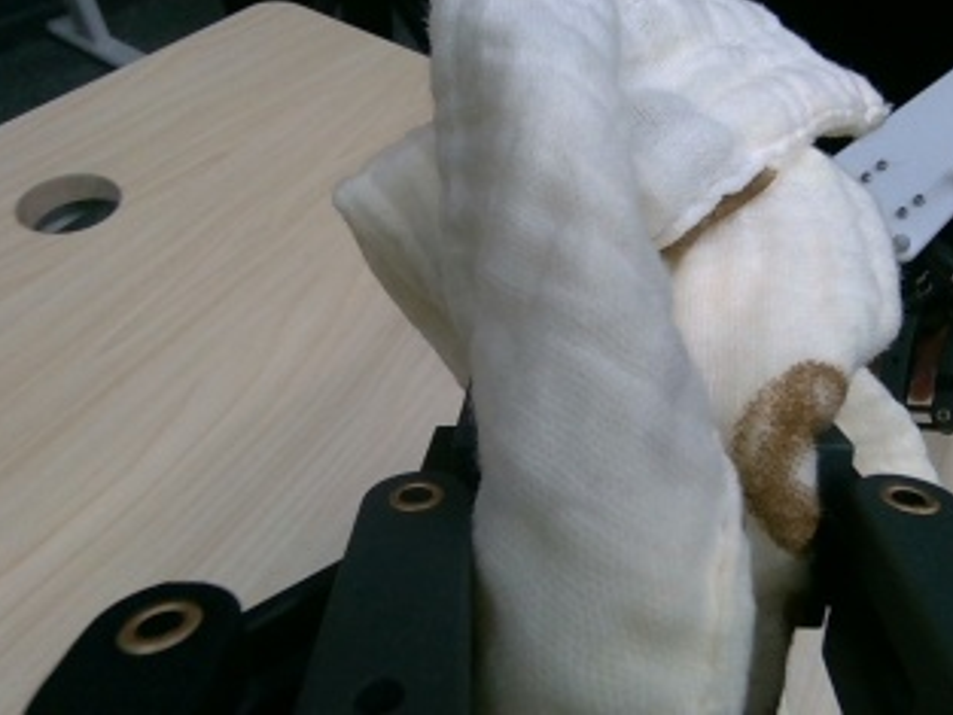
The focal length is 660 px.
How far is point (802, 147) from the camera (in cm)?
9.3
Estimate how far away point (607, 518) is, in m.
0.060
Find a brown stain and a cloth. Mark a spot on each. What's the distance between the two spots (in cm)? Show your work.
Brown stain: pixel (793, 406), depth: about 7.8 cm
Cloth: pixel (622, 244), depth: about 6.5 cm
Gap in the image plane: about 2.7 cm
Depth gap = 7.8 - 6.5 = 1.3 cm
Total distance = sqrt(gap in the image plane^2 + depth gap^2) = sqrt(2.7^2 + 1.3^2) = 3.0 cm
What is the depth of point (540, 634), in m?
0.060
